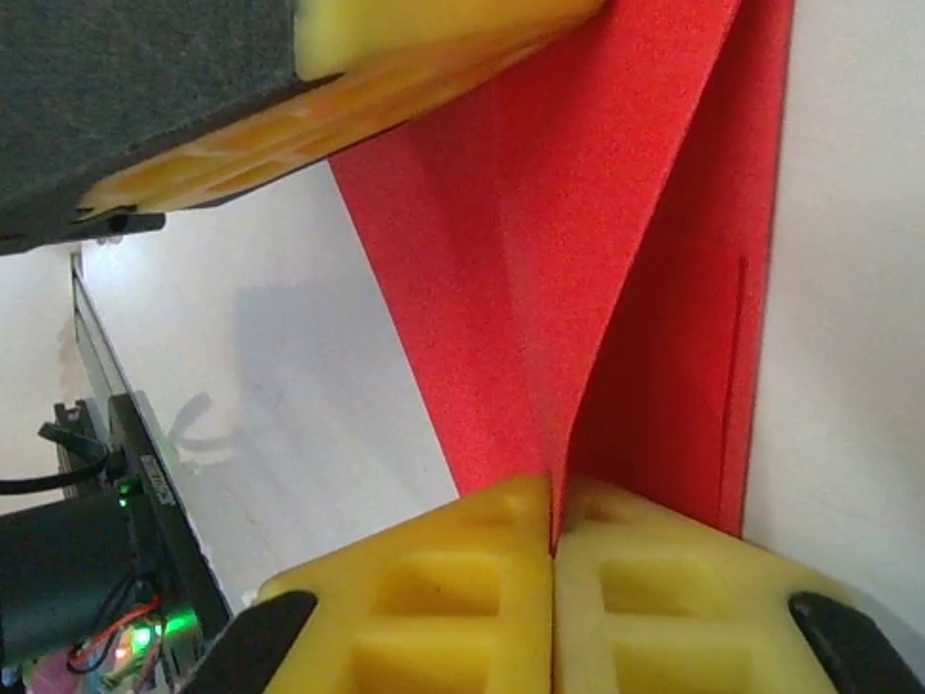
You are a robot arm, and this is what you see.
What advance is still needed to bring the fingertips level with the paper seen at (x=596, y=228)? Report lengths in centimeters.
1.2 cm.

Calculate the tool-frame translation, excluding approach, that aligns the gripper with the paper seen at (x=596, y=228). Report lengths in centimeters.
Right 0.5 cm; up 3.4 cm.

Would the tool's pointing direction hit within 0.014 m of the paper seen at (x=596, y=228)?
No.

